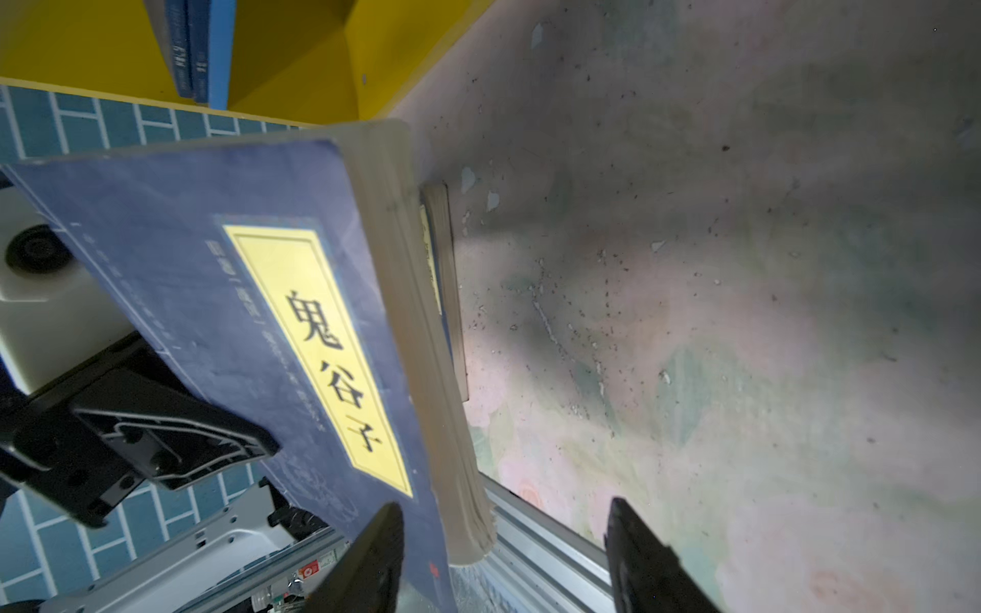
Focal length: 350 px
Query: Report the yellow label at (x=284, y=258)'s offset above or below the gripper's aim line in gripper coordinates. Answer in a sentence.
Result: Go 6.4 cm up.
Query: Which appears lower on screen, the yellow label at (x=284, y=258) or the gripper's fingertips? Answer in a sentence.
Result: In the photo, the gripper's fingertips appear lower than the yellow label at (x=284, y=258).
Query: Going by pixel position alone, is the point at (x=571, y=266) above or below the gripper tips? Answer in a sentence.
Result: The point at (x=571, y=266) appears above the gripper tips in the 2D image.
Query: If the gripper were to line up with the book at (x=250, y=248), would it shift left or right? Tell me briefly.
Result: Hmm, left.
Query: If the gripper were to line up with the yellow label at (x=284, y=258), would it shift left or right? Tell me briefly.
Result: Hmm, left.
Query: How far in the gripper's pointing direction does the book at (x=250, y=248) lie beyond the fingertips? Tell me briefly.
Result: About 1.9 cm along the axis.
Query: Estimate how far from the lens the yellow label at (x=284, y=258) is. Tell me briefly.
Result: Depth: 7.8 cm.
